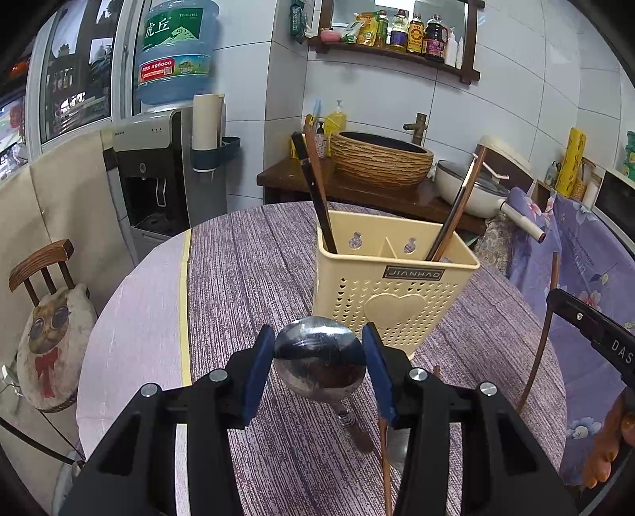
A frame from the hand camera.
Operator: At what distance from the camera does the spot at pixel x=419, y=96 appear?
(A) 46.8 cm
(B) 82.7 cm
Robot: (B) 82.7 cm
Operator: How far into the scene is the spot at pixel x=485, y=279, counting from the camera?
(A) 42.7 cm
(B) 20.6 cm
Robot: (A) 42.7 cm
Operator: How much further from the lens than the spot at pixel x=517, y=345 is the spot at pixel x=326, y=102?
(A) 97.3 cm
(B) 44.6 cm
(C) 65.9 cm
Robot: (C) 65.9 cm
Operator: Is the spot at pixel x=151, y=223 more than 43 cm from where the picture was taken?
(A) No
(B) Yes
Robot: (B) Yes
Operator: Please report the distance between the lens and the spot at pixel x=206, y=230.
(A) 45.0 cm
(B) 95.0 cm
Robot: (A) 45.0 cm
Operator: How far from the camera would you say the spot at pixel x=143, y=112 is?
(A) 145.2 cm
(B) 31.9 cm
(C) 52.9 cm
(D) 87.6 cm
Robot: (C) 52.9 cm
